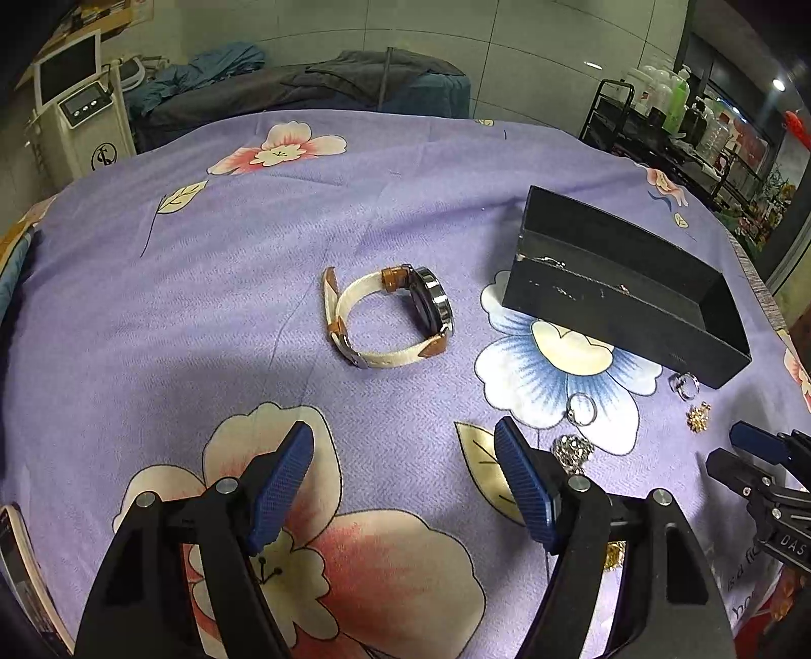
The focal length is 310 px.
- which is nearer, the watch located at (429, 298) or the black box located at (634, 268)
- The watch is closest.
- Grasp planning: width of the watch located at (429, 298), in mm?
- roughly 69 mm
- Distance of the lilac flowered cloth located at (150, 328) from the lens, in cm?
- I'd estimate 15 cm.
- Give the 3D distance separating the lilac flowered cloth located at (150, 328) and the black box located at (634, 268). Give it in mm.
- It comes to 368 mm.
